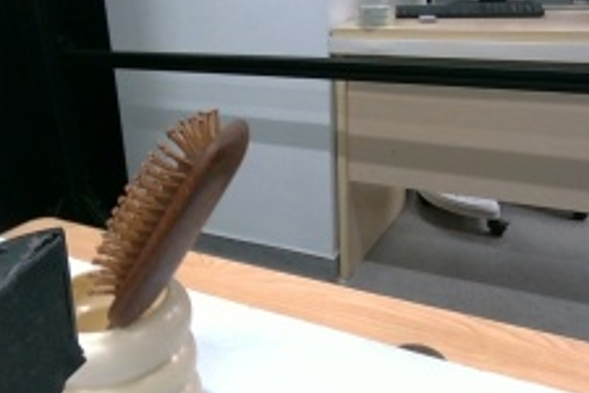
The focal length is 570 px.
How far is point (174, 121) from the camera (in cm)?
175.9
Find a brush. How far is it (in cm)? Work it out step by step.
Pixel: (168, 200)
Edge pixels: (113, 292), (218, 117)
Span in the image = √((218 - 113)² + (292 - 117)²) = 204 px
Real span ≈ 10.9 cm
Depth = focal length · real span / span in the image = 570 · 10.9 / 204 = 30.5 cm
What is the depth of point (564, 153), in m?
1.321
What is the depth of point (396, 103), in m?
1.457
